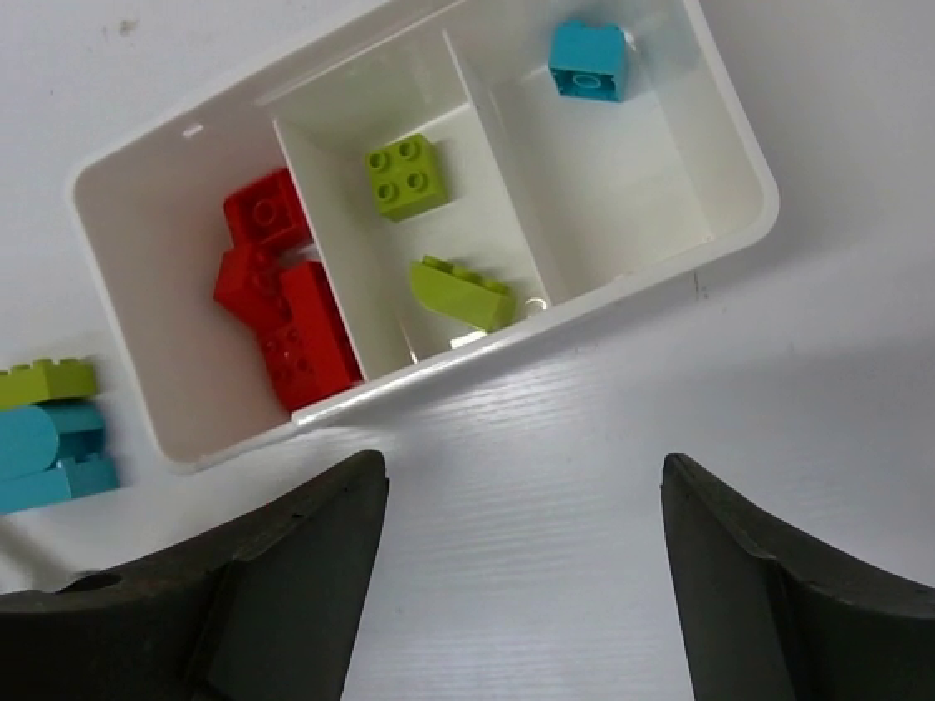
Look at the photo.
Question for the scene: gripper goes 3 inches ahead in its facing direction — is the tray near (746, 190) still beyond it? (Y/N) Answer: Y.
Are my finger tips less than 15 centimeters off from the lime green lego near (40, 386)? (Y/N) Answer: N.
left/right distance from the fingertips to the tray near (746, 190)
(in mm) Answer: right by 78
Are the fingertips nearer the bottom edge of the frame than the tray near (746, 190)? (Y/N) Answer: Y.
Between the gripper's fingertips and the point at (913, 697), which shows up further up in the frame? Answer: The gripper's fingertips.
